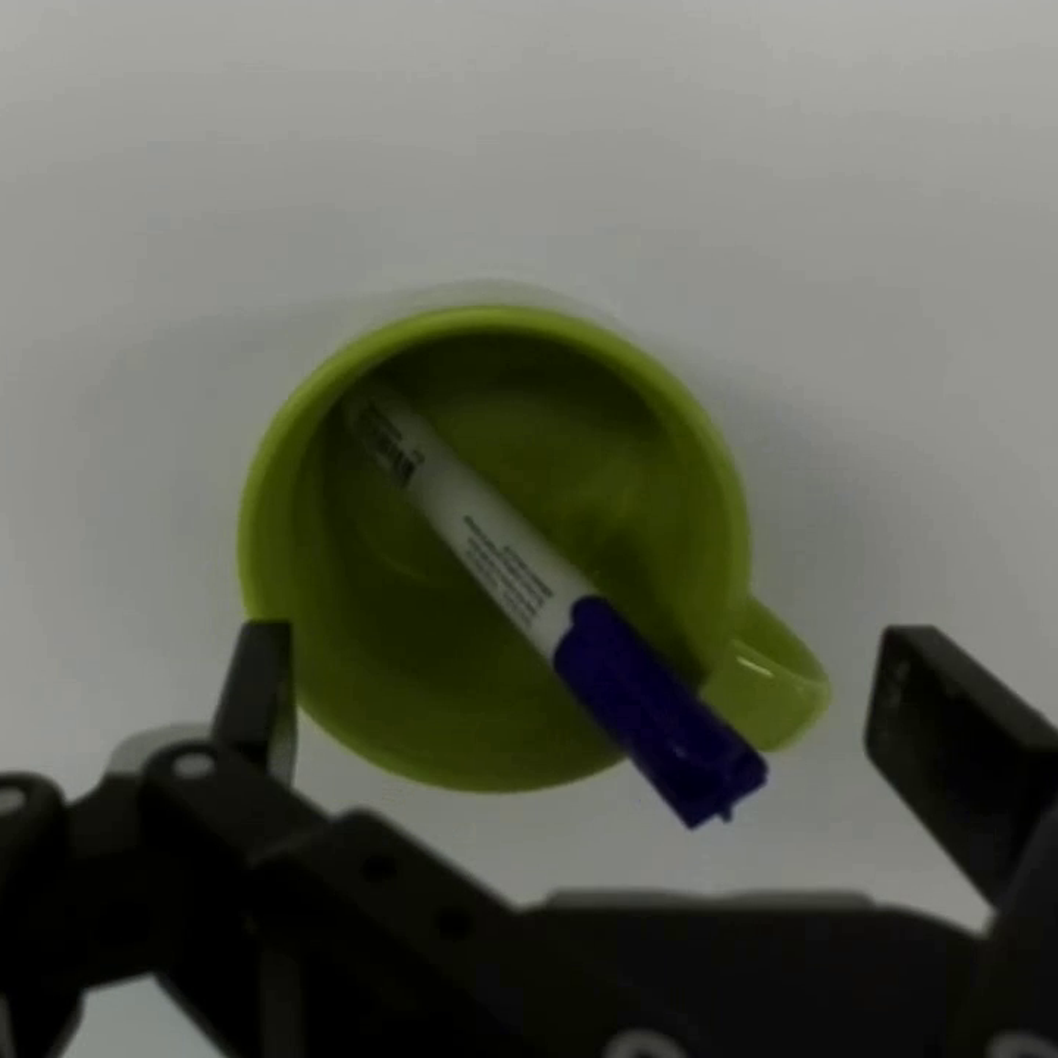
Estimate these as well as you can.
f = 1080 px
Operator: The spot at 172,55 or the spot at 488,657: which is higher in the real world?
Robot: The spot at 488,657
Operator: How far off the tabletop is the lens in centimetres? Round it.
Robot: About 27 cm
